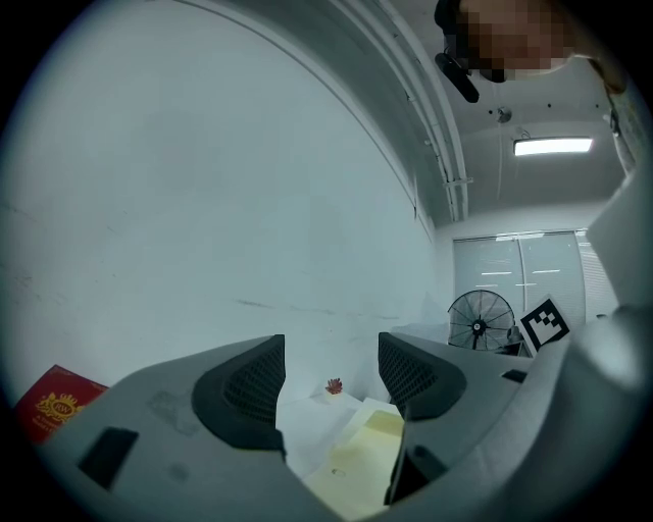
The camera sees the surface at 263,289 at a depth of 35.4cm.
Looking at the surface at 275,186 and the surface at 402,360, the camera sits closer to the surface at 402,360.
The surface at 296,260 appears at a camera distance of 42.6cm.
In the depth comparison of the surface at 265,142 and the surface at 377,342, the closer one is the surface at 265,142.
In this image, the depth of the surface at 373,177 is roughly 80.4cm.
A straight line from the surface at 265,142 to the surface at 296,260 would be 36.1cm long.
